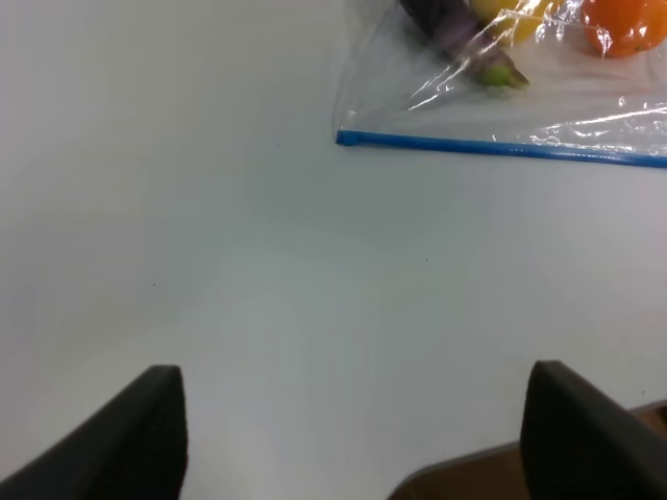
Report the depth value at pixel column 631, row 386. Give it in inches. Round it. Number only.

13

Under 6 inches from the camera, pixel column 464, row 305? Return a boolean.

False

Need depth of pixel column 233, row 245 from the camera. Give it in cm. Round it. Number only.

34

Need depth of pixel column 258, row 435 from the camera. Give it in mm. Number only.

284

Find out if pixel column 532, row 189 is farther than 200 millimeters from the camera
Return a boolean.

True

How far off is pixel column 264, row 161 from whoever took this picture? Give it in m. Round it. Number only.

0.37

